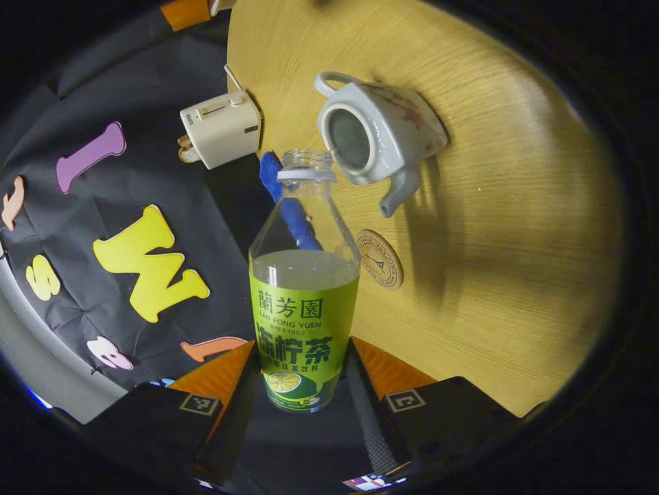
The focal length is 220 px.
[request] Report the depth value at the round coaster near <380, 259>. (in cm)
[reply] 31.2 cm
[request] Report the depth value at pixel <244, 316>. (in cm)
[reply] 58.6 cm
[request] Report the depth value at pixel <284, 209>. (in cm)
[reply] 10.3 cm
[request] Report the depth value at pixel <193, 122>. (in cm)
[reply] 27.3 cm
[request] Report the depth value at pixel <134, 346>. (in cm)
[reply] 46.0 cm
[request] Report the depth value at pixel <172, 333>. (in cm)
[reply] 52.5 cm
